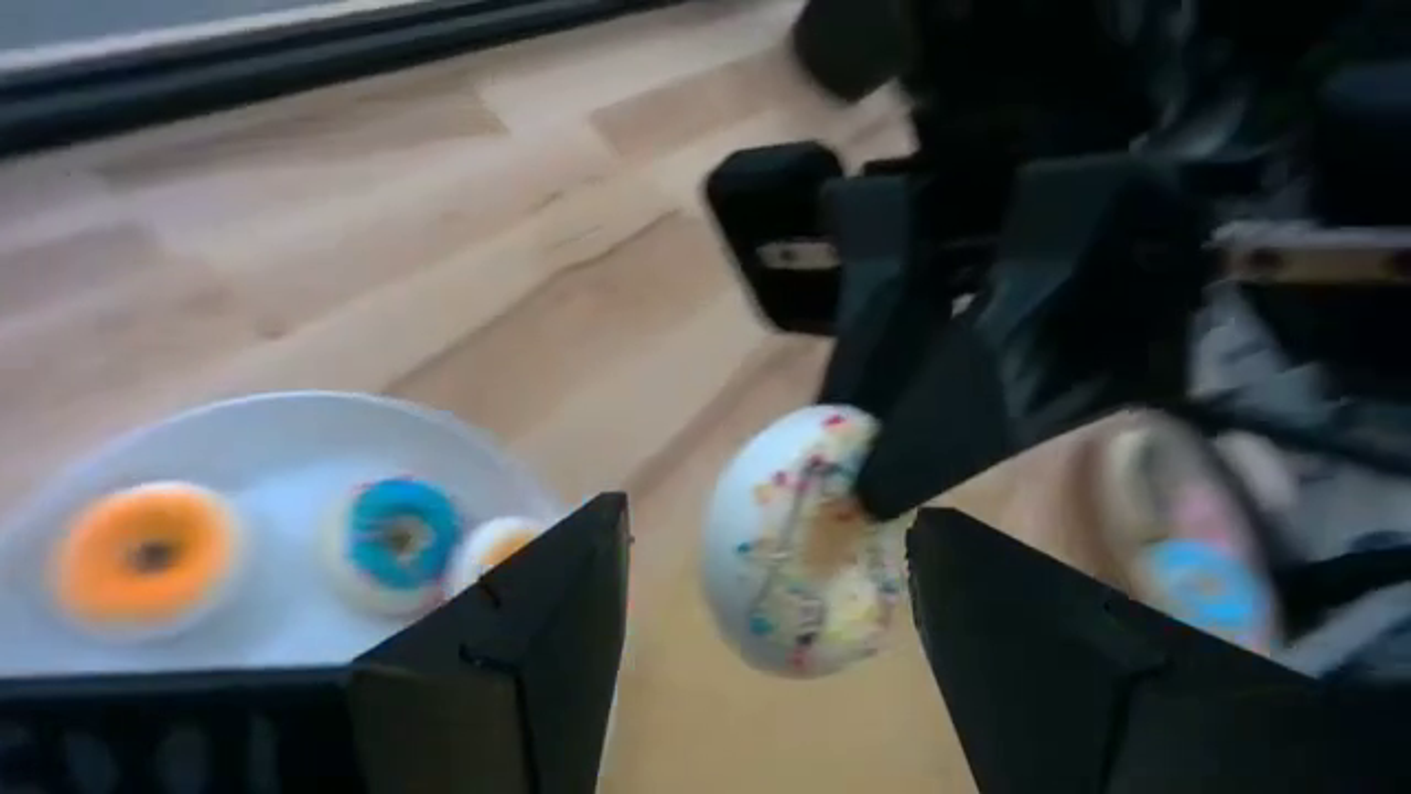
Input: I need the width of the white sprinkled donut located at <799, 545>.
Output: I'd estimate 0.034 meters.
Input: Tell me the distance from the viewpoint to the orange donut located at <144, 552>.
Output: Maybe 0.213 meters.
